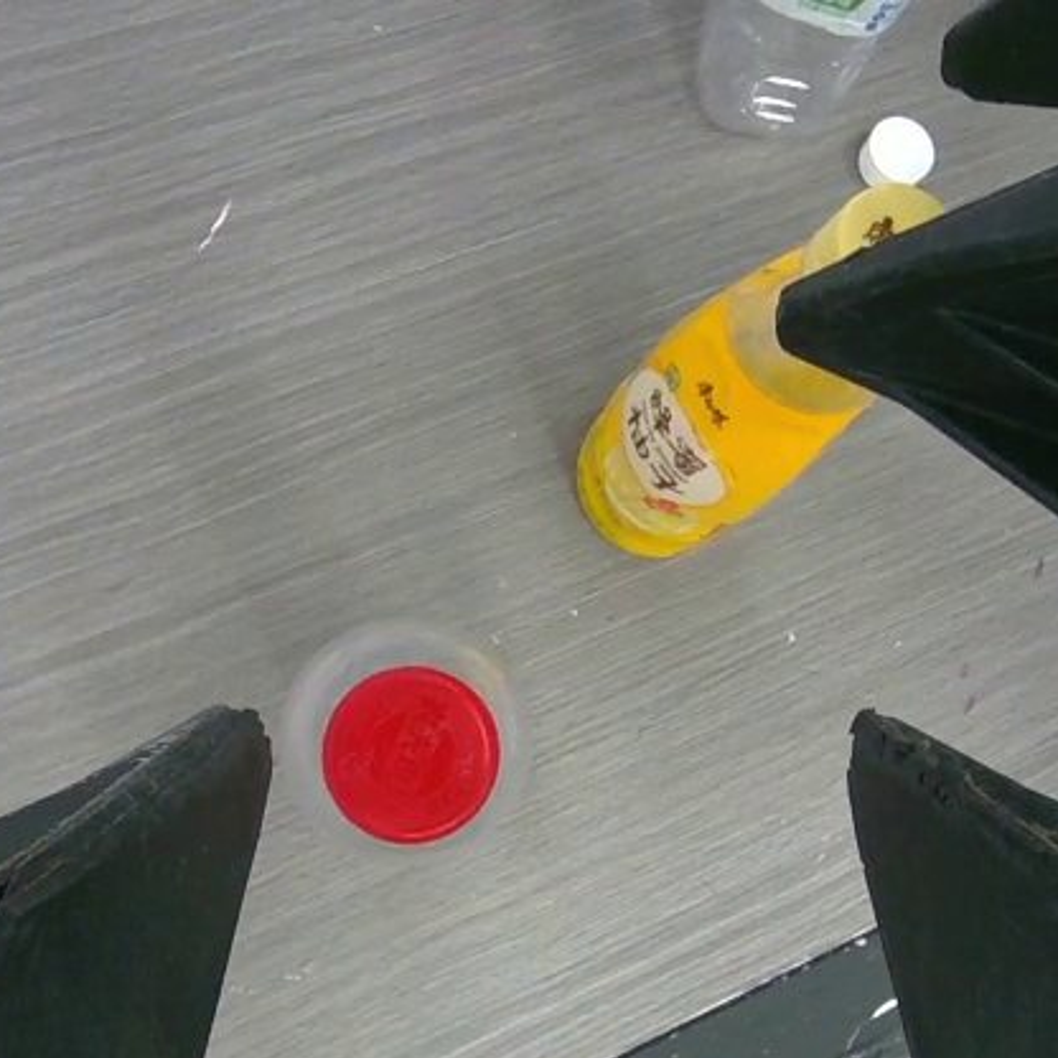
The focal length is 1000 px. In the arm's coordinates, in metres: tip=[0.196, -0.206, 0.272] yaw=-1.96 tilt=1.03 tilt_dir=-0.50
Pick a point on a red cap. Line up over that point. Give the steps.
Red cap: pixel (410, 738)
Spot straight below the gripper: (450, 750)
Error right in the picture ≈ -0.021 m
Error up in the picture ≈ 0.000 m
Picture right, in the arm's axes = (cos(yaw), sin(yaw)) = (cos(-1.96), sin(-1.96)) = (-0.379, -0.925)
Picture up, in the arm's axes = (-sin(yaw), cos(yaw)) = (0.925, -0.379)
Move = error right · picture right + error up · picture up = -0.021 · (-0.379, -0.925) + 0.000 · (0.925, -0.379) = (0.008, 0.019) m
Target = tip + move = (0.196, -0.206) + (0.008, 0.019) = (0.204, -0.187) m
Distance to move = √(0.008² + 0.019²) = 0.021 m
Lined up already (within 0.02 m)? 0.021 ≥ 0.02, so no
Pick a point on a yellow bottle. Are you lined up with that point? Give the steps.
Yellow bottle: pixel (721, 418)
Spot straight below the gripper: (450, 750)
Error right in the picture ≈ 0.063 m
Error up in the picture ≈ 0.089 m
Picture right, in the arm's axes = (cos(yaw), sin(yaw)) = (cos(-1.96), sin(-1.96)) = (-0.379, -0.925)
Picture up, in the arm's axes = (-sin(yaw), cos(yaw)) = (0.925, -0.379)
Move = error right · picture right + error up · picture up = 0.063 · (-0.379, -0.925) + 0.089 · (0.925, -0.379) = (0.058, -0.092) m
Target = tip + move = (0.196, -0.206) + (0.058, -0.092) = (0.254, -0.298) m
Distance to move = √(0.058² + (-0.092)²) = 0.109 m
Lined up (within 0.02 m)? 0.109 ≥ 0.02, so no
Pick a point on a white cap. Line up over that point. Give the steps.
White cap: pixel (896, 153)
Spot straight below the gripper: (450, 750)
Error right in the picture ≈ 0.195 m
Error up in the picture ≈ 0.266 m
Picture right, in the arm's axes = (cos(yaw), sin(yaw)) = (cos(-1.96), sin(-1.96)) = (-0.379, -0.925)
Picture up, in the arm's axes = (-sin(yaw), cos(yaw)) = (0.925, -0.379)
Move = error right · picture right + error up · picture up = 0.195 · (-0.379, -0.925) + 0.266 · (0.925, -0.379) = (0.172, -0.281) m
Target = tip + move = (0.196, -0.206) + (0.172, -0.281) = (0.368, -0.487) m
Distance to move = √(0.172² + (-0.281)²) = 0.329 m
Lined up already (within 0.02 m)? 0.329 ≥ 0.02, so no
